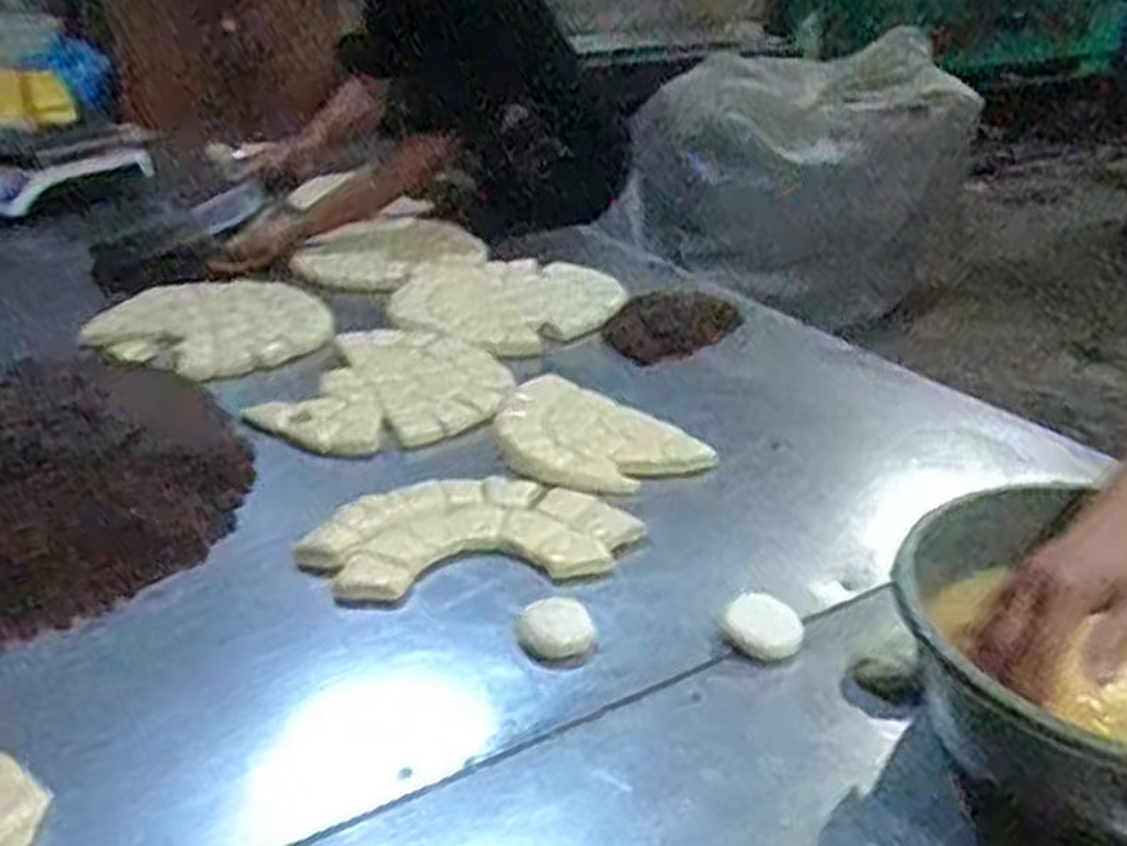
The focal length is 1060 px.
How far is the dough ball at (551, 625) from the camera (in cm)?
85.9
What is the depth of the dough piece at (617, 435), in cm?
115.5
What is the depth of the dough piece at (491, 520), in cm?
99.3
